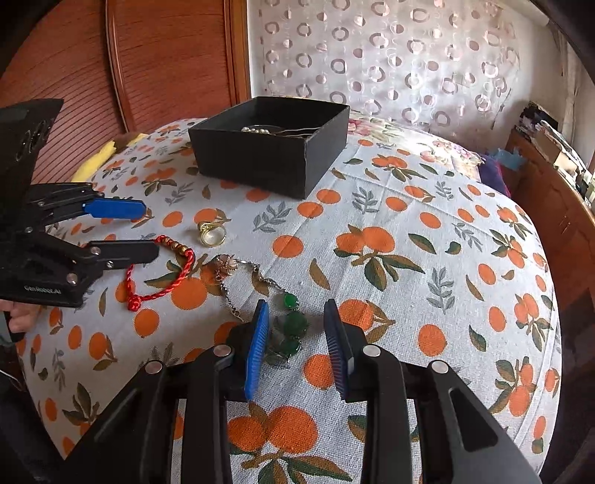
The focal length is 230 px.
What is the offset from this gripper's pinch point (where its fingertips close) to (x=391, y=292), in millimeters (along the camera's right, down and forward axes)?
(60, -10, 8)

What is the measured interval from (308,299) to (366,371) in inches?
2.72

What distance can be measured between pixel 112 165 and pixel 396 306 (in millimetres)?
457

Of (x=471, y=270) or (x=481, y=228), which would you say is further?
(x=481, y=228)

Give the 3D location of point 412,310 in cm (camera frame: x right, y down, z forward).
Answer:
(7.3, 3.7, 12.8)

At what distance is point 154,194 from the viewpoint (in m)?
0.21

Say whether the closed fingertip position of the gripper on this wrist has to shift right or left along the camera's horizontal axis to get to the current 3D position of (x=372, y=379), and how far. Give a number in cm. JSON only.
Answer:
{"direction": "right", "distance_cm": 2.5}

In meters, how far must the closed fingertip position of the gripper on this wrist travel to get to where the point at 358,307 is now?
0.04

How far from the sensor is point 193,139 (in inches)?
7.48

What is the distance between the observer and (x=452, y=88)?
3.780ft

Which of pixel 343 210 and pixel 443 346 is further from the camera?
pixel 343 210

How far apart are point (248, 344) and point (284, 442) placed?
5.8 centimetres

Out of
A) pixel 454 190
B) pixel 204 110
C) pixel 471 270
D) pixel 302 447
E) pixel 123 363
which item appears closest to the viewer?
pixel 302 447

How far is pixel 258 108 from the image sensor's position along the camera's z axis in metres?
0.26

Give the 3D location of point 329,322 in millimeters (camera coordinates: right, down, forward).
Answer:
(16, 34, 104)

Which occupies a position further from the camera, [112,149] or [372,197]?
[112,149]

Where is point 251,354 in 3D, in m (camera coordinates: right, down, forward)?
(-0.017, 0.039, 0.079)

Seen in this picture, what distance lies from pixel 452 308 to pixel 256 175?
19.0 cm

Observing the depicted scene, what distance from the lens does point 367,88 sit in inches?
60.11

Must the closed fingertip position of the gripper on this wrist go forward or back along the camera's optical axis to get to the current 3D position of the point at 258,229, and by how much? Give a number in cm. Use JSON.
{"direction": "forward", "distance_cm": 4.4}

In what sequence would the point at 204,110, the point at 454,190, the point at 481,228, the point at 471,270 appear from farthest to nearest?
the point at 204,110, the point at 454,190, the point at 481,228, the point at 471,270

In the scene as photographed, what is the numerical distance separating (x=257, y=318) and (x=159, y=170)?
254 millimetres

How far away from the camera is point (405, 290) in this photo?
13.8 cm

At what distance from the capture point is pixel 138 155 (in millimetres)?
293

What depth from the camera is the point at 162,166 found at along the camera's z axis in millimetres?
254

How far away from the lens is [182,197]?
0.20 m

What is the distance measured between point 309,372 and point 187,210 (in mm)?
168
